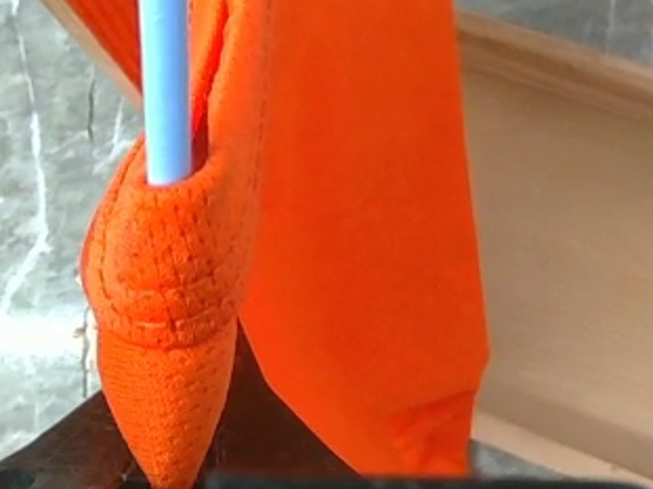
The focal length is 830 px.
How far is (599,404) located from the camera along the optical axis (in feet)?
1.69

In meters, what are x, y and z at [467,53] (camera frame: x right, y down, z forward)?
(0.088, -0.121, 0.532)

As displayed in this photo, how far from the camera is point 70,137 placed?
1.855 ft

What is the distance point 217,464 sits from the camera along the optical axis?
3.19 inches

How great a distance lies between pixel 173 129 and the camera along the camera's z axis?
0.08 m

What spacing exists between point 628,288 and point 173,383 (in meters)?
0.48

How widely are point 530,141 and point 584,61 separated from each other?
0.06 m

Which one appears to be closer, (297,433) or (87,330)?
(297,433)

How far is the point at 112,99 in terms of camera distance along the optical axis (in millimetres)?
568

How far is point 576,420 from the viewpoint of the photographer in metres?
0.51

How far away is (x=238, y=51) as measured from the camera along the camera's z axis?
88 mm

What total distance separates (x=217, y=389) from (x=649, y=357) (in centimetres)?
47.9

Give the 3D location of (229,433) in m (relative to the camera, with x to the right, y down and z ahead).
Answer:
(-0.011, 0.020, 0.089)

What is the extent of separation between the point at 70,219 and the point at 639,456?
0.39 meters

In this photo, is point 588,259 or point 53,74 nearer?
point 588,259

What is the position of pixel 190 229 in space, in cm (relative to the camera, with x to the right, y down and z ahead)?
(-1.3, -0.1, 7.7)

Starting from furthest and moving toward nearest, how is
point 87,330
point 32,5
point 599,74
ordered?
point 32,5, point 87,330, point 599,74

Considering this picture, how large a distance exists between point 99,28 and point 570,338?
342 millimetres

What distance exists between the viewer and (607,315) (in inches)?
20.57

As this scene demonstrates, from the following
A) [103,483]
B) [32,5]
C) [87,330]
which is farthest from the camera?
[32,5]

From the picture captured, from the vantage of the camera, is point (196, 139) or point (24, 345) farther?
point (24, 345)

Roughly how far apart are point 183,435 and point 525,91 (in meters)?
0.50

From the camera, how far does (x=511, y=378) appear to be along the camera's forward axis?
52.0cm
